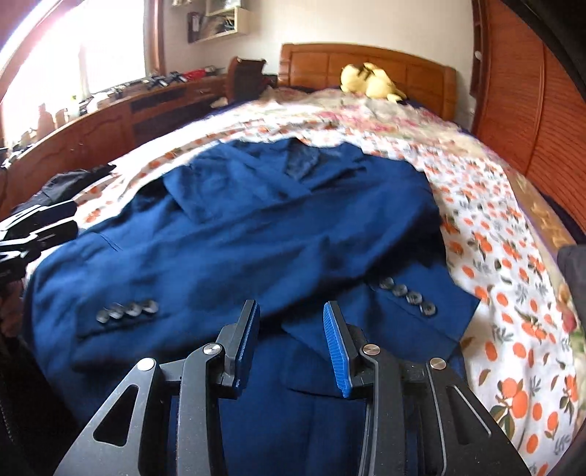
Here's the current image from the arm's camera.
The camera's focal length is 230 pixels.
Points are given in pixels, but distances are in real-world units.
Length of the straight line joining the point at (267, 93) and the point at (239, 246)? The segment joining the point at (267, 93) and the point at (239, 246) has a length of 56 inches.
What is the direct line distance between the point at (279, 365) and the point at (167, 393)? The segment joining the point at (279, 365) and the point at (167, 393) has a length of 4 inches.
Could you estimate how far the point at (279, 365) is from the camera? The distance from the camera to the point at (279, 365) is 5 inches.
